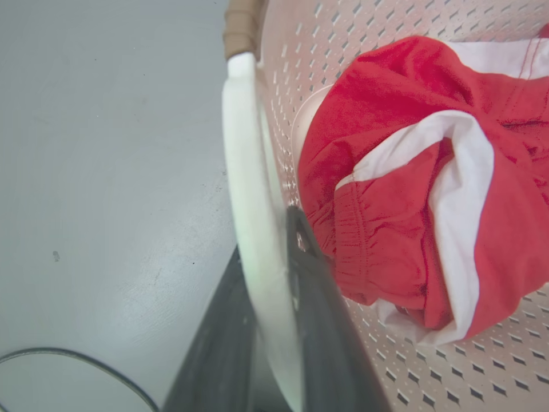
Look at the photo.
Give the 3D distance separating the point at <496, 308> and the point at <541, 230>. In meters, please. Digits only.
0.061

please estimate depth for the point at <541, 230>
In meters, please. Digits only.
0.177

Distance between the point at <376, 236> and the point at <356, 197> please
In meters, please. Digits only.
0.030

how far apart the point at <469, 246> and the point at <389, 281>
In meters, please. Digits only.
0.058

